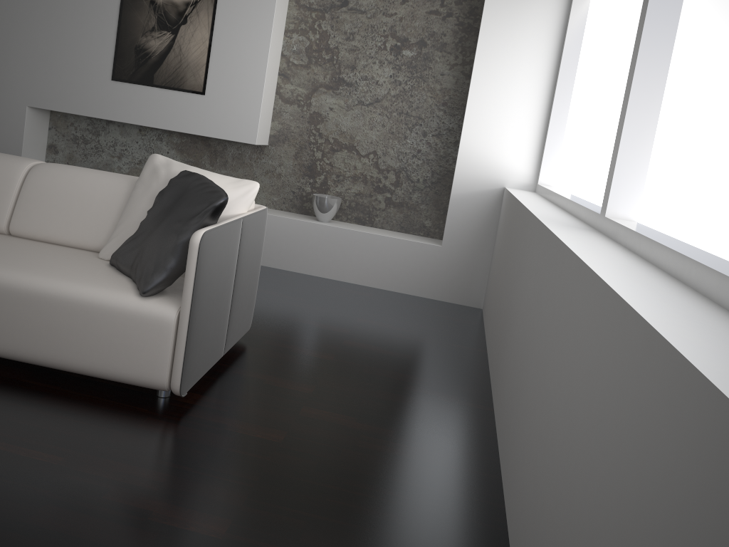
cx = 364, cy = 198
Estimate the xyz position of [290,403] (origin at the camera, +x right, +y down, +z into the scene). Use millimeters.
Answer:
(-291, 802, 2452)

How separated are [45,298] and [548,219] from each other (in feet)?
6.18

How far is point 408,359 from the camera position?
316 centimetres

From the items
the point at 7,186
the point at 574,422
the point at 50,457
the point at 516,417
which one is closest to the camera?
the point at 574,422

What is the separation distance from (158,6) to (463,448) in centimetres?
376

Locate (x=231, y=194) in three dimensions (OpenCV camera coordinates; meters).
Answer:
(-0.58, -0.02, 2.73)

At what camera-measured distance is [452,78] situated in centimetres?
458

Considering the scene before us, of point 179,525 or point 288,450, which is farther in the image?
point 288,450

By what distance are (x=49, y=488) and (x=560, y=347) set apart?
1.42 m

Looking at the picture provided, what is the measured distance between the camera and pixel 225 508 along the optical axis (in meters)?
1.74

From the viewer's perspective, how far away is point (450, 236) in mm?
4396

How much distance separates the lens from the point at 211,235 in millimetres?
2248

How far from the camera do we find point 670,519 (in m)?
0.76

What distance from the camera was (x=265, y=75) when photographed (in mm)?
4516

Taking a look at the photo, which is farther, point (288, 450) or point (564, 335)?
point (288, 450)

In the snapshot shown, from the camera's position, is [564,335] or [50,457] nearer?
[564,335]

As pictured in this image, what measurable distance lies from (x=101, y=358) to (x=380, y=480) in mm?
1068

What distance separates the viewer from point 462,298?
14.5 feet

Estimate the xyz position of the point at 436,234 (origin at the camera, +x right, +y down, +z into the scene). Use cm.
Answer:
(54, 27, 469)

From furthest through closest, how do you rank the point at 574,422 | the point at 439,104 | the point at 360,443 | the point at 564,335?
the point at 439,104 > the point at 360,443 > the point at 564,335 > the point at 574,422

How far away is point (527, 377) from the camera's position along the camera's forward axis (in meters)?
2.00

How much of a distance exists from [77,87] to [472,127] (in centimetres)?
297

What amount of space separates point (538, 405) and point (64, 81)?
4356 mm
